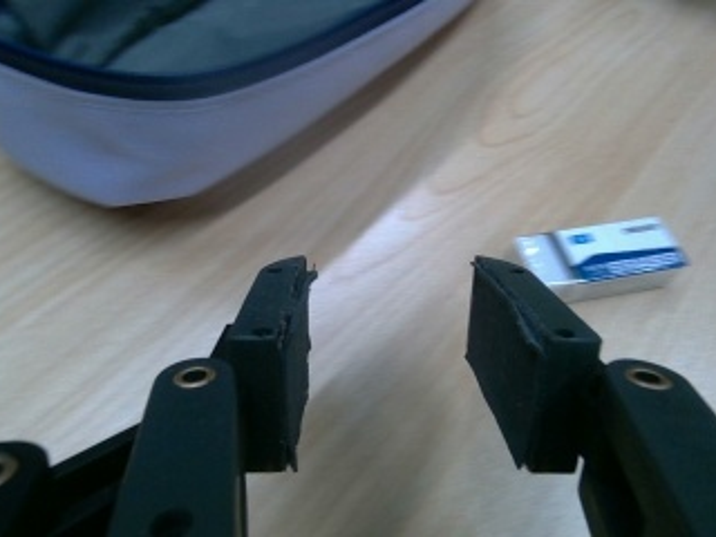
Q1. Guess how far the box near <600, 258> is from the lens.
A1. 13.5 cm

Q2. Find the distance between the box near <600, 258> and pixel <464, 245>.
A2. 3.7 cm

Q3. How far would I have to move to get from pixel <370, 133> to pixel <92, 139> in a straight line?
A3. 9.2 cm

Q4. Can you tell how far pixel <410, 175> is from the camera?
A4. 16.2 cm

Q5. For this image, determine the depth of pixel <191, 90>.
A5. 10.6 cm

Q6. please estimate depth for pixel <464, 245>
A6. 14.7 cm

